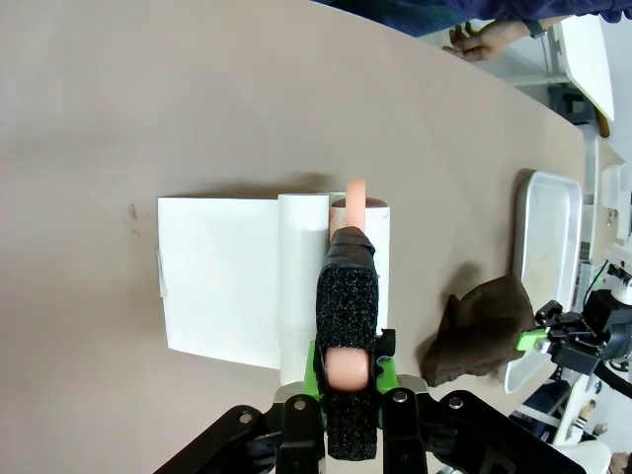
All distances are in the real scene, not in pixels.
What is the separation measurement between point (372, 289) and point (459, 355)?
1.038 feet

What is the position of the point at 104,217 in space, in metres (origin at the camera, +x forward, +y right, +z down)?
(0.196, -0.131, -0.015)

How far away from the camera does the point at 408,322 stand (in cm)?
36.1

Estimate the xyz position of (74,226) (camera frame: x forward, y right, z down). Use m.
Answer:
(0.186, -0.148, -0.010)

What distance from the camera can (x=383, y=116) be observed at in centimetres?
30.3

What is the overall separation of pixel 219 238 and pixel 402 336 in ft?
0.776

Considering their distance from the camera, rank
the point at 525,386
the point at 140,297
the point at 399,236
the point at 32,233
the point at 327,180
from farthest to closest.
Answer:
the point at 525,386 → the point at 399,236 → the point at 327,180 → the point at 140,297 → the point at 32,233

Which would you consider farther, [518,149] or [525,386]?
[525,386]

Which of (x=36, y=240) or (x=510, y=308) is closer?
(x=36, y=240)

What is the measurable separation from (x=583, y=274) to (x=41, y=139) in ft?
6.971

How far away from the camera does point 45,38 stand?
0.494 ft

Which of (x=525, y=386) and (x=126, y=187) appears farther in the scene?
(x=525, y=386)

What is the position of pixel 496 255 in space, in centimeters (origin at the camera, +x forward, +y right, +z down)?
(44.6, 24.6, 1.7)

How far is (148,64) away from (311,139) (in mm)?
133

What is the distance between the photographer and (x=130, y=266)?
20.9cm

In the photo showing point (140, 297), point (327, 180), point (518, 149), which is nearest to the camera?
point (140, 297)

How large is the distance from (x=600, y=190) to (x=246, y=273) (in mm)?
2035

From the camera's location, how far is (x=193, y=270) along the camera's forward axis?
211 millimetres

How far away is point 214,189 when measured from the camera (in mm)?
233

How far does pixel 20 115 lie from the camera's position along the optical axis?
0.153 meters

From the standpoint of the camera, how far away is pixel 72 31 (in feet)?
0.524

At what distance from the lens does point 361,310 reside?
0.105 metres

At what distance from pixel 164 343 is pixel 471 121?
388mm
